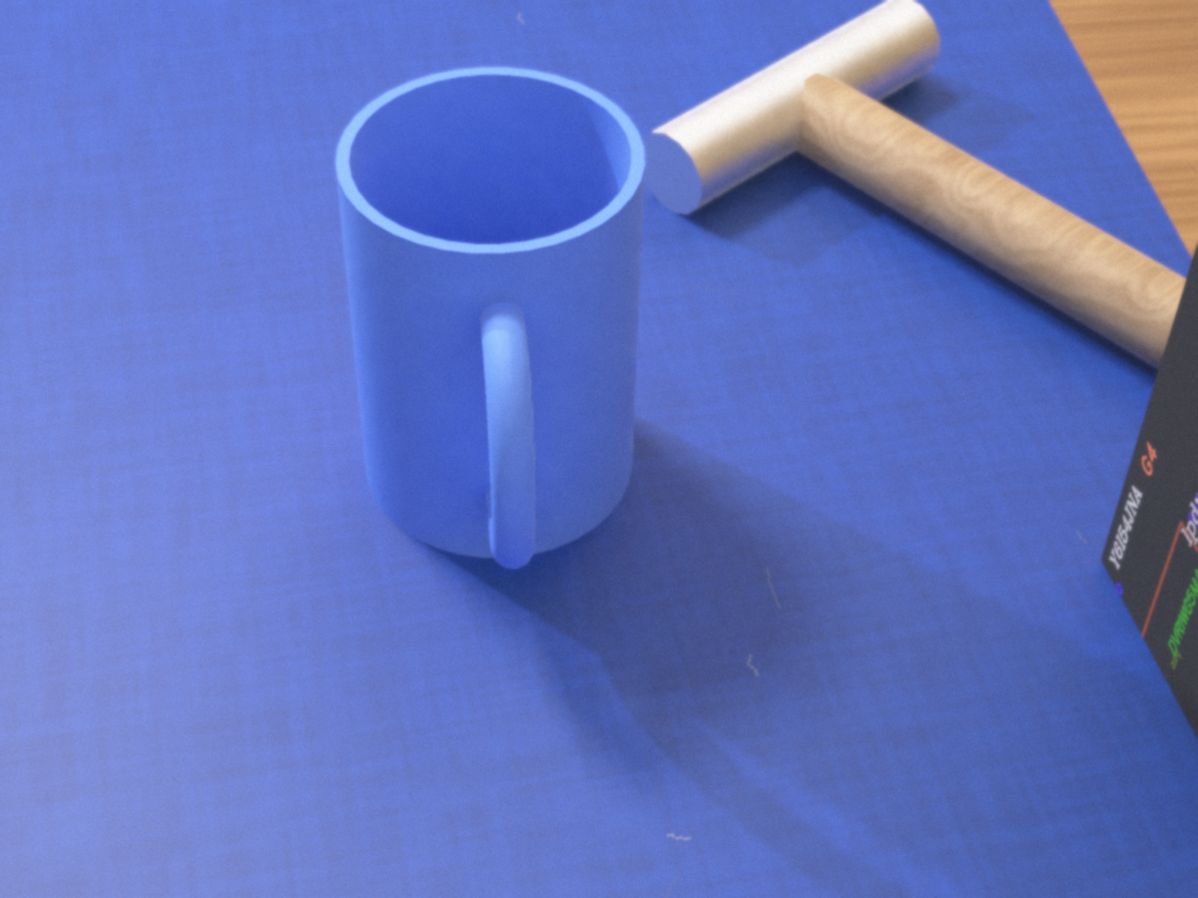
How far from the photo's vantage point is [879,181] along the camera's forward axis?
574mm

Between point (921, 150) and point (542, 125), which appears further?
point (921, 150)

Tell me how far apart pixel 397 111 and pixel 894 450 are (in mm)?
160

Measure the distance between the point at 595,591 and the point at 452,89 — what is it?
127mm

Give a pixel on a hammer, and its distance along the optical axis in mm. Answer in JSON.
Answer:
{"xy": [909, 174], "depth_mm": 566}

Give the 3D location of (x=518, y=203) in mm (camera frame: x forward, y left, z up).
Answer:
(489, 20, 63)

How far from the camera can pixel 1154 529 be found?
0.454 meters

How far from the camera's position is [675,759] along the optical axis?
442mm

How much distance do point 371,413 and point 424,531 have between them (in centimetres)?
3.4

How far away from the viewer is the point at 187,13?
0.657 m

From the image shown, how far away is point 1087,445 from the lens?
51.7 centimetres

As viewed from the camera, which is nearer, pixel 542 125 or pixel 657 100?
pixel 542 125

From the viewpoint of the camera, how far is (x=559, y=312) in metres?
0.432

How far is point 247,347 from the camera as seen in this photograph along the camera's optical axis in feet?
1.766

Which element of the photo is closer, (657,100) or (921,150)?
(921,150)

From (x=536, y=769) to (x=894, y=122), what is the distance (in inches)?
9.52

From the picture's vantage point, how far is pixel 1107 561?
1.583ft

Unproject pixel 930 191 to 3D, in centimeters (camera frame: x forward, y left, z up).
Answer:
(56.2, -9.7, 7.5)
